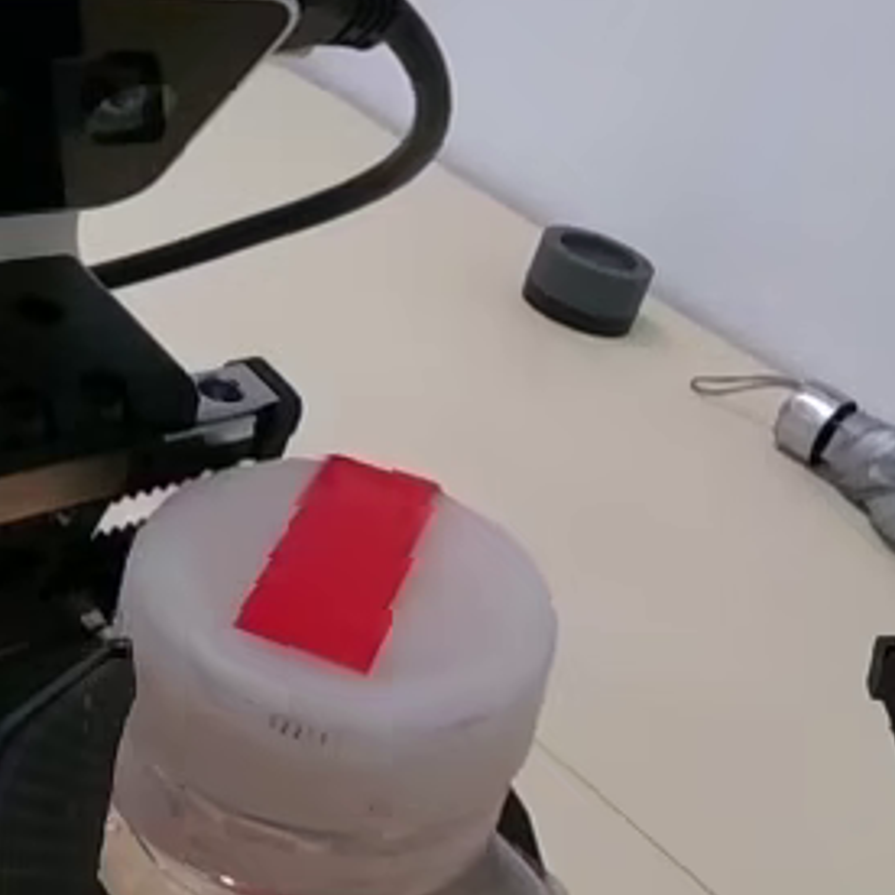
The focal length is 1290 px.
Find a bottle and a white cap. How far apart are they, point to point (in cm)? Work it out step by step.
Bottle: at (345, 637), depth ≈ 11.8 cm
White cap: at (280, 770), depth ≈ 11.2 cm
Offset across the image ≈ 1.3 cm
Depth offset = 11.8 - 11.2 = 0.6 cm
Straight-line distance = sqrt(offset across the image^2 + depth offset^2) = sqrt(1.3^2 + 0.6^2) = 1.4 cm
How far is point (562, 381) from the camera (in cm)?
60.9
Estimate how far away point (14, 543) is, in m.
0.157
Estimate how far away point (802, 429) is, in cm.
60.2
